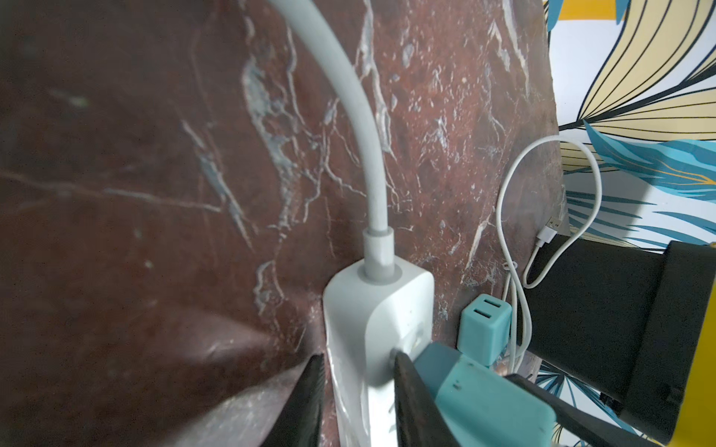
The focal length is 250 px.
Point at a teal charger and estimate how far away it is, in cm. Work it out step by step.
Position in the image: (486, 317)
Opposite edges: (459, 325), (508, 334)
Span in the image = sqrt((508 - 459)^2 + (334 - 325)^2) = 50 px
True span: about 3.9 cm
Distance from the camera = focal length * true span / span in the image = 250 * 3.9 / 50 = 19.5 cm
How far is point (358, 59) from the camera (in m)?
0.09
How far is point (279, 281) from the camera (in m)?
0.08
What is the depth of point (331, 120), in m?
0.08
